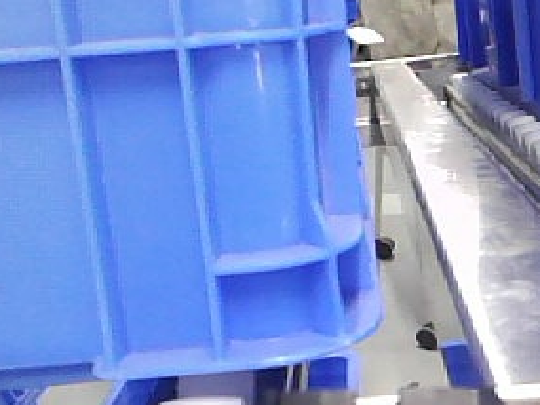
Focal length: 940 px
From the viewpoint of this photo, the point at (x=227, y=246) is 24 cm away.
The point at (x=54, y=253) is at a depth of 24 cm.
Between the point at (x=280, y=299) and the point at (x=533, y=156), the more distant from the lens is the point at (x=533, y=156).
